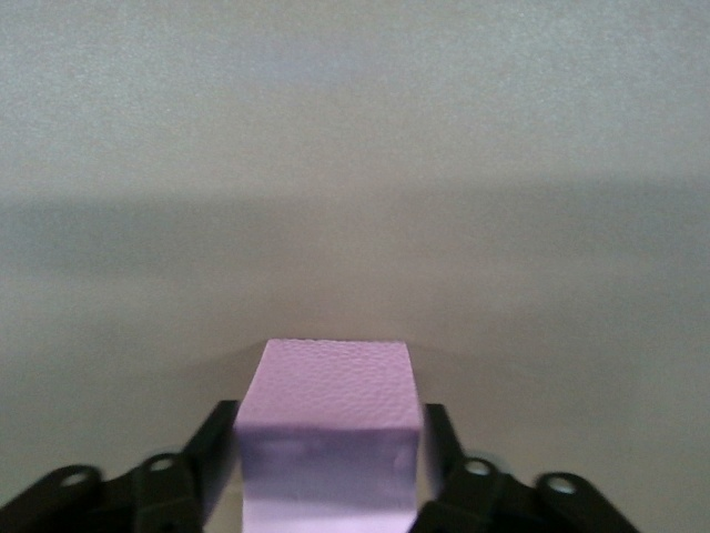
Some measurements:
Point to a pink block.
<332, 388>
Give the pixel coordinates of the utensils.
utensils not found
In terms of distance to the camera, which is greater: the spot at pixel <150, 74> or the spot at pixel <564, 382>?
spot at pixel <564, 382>
